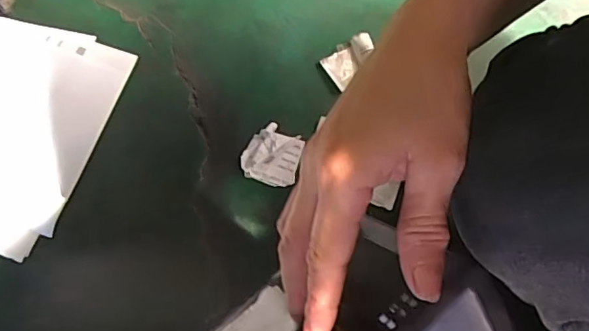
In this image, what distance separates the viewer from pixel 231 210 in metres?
0.538

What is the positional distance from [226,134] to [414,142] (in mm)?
378

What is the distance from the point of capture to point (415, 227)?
8.22 inches

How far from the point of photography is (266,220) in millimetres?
535

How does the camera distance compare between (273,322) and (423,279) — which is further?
(273,322)

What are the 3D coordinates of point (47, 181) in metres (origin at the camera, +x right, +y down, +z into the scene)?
(-0.257, 0.017, 0.525)

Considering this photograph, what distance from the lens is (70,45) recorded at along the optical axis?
57.0cm

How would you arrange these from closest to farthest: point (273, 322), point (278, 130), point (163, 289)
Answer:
point (273, 322)
point (163, 289)
point (278, 130)

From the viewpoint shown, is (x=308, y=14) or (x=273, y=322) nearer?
(x=273, y=322)

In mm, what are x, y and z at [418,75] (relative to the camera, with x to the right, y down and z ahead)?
(50, -36, 209)

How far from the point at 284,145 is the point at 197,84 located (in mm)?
123

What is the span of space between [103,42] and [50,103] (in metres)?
0.094

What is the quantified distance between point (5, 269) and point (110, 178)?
0.440 ft

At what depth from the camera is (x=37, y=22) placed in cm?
58.2

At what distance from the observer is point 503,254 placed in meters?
0.194

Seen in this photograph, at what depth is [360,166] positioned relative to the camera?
8.13 inches

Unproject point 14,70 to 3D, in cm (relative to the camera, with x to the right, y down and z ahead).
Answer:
(-30.6, -10.4, 54.6)

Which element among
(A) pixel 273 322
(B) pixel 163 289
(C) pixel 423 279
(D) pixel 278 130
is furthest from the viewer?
(D) pixel 278 130

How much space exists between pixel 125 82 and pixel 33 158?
0.126 metres

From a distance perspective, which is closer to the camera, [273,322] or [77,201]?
[273,322]

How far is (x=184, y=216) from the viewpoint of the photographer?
53.3 cm

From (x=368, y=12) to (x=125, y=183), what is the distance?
344 millimetres

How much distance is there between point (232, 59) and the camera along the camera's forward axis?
1.938 feet
